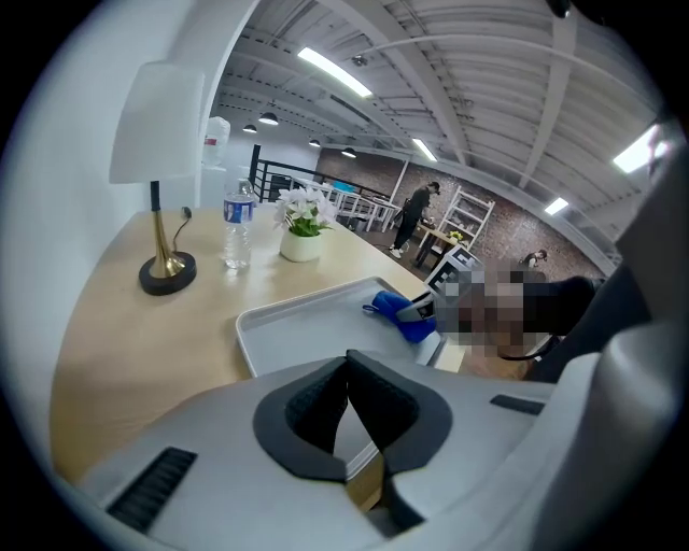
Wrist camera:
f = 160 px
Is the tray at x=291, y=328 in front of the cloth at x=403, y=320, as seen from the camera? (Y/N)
Y.
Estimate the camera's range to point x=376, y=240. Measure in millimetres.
3622 millimetres.
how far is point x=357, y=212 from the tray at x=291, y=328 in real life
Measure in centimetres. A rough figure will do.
428 centimetres.
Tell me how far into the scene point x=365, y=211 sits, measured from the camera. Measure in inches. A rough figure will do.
170 inches.
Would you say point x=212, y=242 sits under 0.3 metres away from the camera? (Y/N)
N.
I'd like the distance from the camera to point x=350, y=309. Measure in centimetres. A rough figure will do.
35 centimetres.
